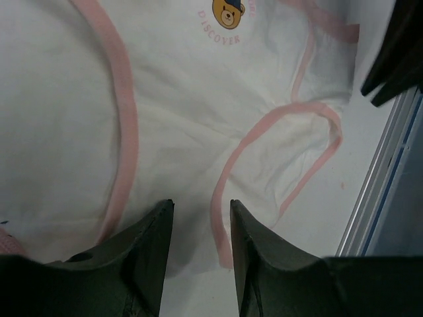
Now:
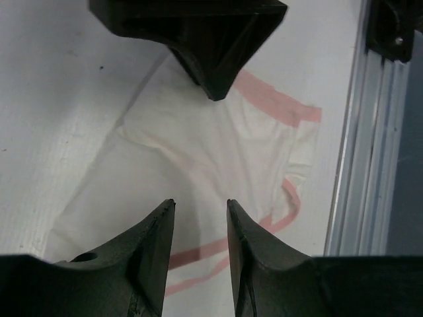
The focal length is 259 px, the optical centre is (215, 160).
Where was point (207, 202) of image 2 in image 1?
[298, 156]
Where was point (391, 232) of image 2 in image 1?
[382, 229]
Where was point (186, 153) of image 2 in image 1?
[299, 102]
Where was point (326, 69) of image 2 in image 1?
hidden
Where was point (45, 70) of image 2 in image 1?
out of view
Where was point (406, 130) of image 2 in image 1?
[410, 151]
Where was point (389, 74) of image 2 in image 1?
[416, 102]
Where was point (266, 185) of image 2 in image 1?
[333, 158]
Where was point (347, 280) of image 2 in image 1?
on the gripper
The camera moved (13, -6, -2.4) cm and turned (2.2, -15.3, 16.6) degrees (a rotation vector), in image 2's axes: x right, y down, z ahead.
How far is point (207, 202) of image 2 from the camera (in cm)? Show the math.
In image 1: (298, 156)
Lens distortion: small
With the camera's turn undone = (298, 156) rotated by (-2.2, 15.3, -16.6) degrees = (378, 128)
Parallax in x = 378 - 207 = 171 px
Pixels from centre = 378 - 215 = 163 px
Depth = (focal length × move right - pixels from centre × move ahead) / parallax = (259 × 13 - 163 × (-2.4)) / 171 = (3367 - (-391.2)) / 171 = 3758.2 / 171 = 22.0 cm
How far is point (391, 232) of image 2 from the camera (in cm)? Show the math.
In image 1: (382, 229)
Lens distortion: small
With the camera's turn undone = (382, 229) rotated by (-2.2, 15.3, -16.6) degrees = (526, 183)
Parallax in x = 526 - 391 = 135 px
Pixels from centre = 526 - 215 = 311 px
Depth = (focal length × move right - pixels from centre × move ahead) / parallax = (259 × 13 - 311 × (-2.4)) / 135 = (3367 - (-746.4)) / 135 = 4113.4 / 135 = 30.5 cm
